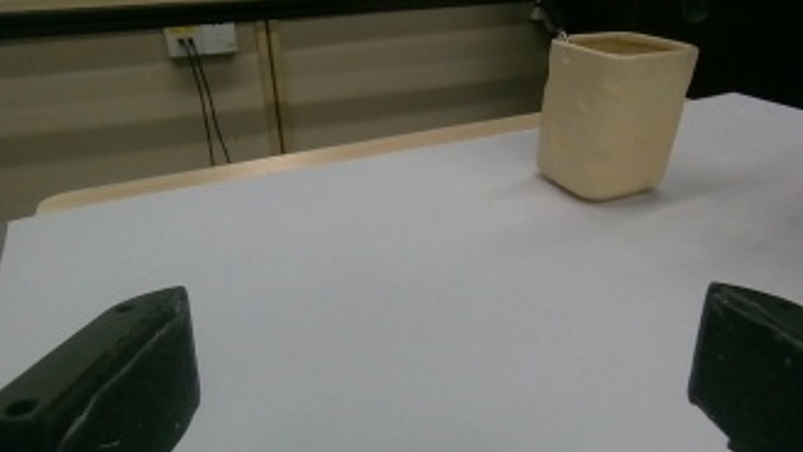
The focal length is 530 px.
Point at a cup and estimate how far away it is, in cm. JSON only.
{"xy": [616, 116], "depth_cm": 36.4}
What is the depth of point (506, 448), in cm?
21.9
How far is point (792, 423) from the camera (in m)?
0.075
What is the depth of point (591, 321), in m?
0.288
